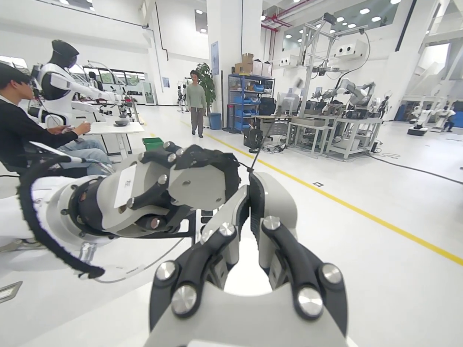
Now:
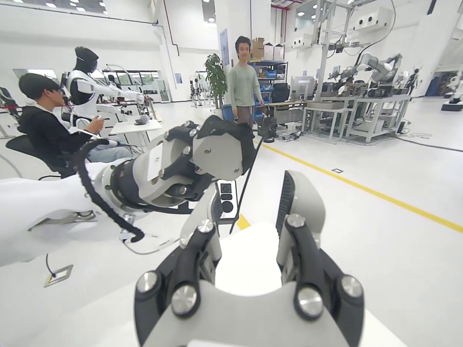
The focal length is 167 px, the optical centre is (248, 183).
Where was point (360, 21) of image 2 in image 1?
[340, 50]
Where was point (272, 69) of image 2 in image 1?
[260, 84]
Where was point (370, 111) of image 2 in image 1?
[348, 130]
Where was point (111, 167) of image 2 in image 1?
[72, 186]
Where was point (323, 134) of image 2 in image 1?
[306, 149]
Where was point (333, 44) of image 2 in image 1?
[316, 67]
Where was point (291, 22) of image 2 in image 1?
[279, 42]
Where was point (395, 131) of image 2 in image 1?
[369, 150]
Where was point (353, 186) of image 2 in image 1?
[332, 200]
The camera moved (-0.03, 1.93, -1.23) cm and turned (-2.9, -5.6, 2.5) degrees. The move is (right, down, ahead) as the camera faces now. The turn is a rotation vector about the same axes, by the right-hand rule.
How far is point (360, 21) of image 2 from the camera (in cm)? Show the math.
Match in image 1: (340, 50)
Lens distortion: small
Without the rotation = (340, 50) rotated by (2.9, 5.6, -2.5) degrees = (361, 22)
Disparity in x = 361 - 360 = 1 px, too small to triangulate
Estimated depth ≈ 436.4 cm
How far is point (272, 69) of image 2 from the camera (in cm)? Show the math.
Match in image 1: (260, 84)
Lens distortion: small
Without the rotation = (260, 84) rotated by (2.9, 5.6, -2.5) degrees = (273, 70)
Disparity in x = 273 - 272 = 1 px, too small to triangulate
Estimated depth ≈ 439.0 cm
